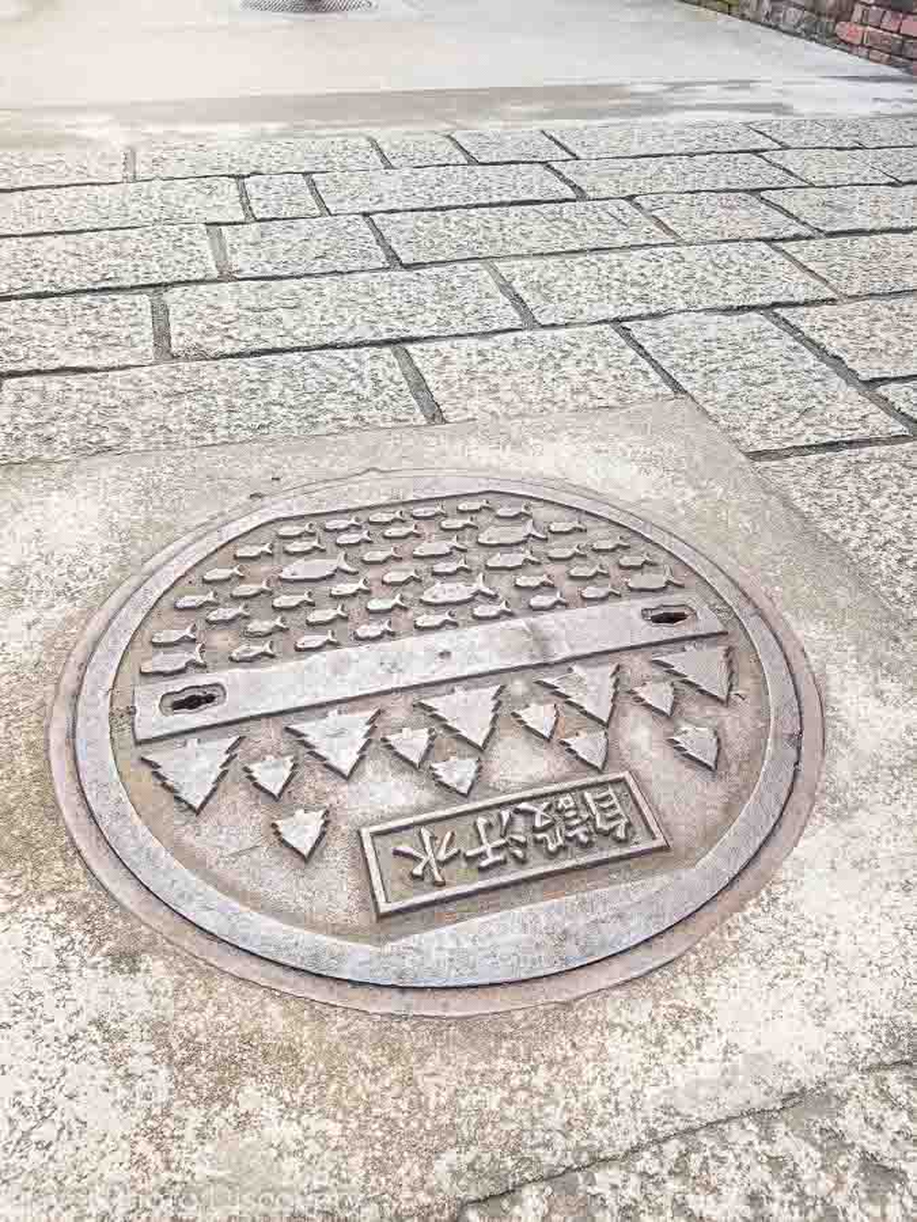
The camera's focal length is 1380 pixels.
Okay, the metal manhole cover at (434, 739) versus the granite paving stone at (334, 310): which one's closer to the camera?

the metal manhole cover

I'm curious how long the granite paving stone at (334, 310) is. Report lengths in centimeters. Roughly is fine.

around 51 centimeters

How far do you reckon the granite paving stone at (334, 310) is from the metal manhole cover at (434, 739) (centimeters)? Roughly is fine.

around 101 centimeters

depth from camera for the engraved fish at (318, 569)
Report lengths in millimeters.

around 1495 millimeters

